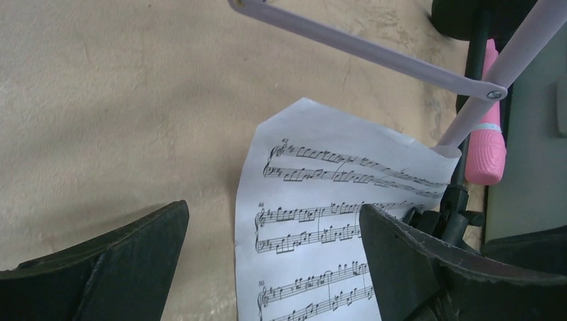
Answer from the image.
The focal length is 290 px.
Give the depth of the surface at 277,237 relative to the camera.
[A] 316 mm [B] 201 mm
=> [B]
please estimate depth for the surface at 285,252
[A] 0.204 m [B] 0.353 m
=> [A]
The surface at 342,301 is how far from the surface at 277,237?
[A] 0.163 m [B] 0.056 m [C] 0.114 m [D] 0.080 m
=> [D]
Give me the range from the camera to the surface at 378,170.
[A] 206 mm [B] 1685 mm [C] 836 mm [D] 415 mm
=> [A]
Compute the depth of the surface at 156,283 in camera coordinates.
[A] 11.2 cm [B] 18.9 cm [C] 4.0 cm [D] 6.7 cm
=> [A]
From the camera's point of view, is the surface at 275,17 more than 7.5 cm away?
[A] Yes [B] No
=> [A]
